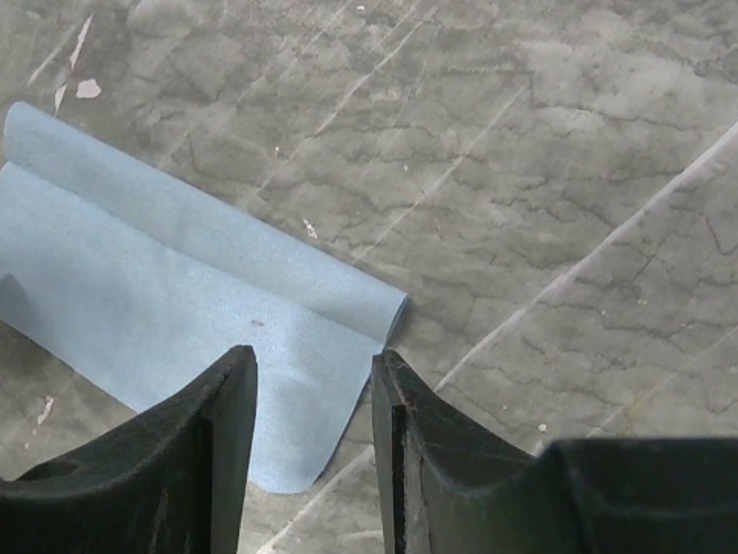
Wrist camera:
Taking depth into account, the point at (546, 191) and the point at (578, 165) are 0.01m apart.
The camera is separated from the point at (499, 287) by 0.16m.
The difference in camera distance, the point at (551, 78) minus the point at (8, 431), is -0.03m.
